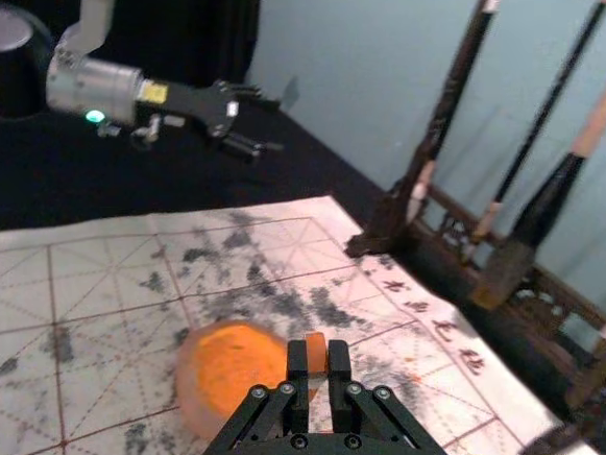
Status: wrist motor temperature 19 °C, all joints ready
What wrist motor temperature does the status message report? The status message reports a wrist motor temperature of 19 °C.
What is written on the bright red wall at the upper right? The wall at the upper right is pale blue, not bright red, and no writing can be seen on it.
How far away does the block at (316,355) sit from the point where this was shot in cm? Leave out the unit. 15.5
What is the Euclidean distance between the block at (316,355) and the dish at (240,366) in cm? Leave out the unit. 16.7
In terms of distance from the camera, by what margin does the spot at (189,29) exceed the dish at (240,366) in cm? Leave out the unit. 57.7
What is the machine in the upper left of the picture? It is a robot arm with a gripper at its end.
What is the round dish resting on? A white sheet with grid lines
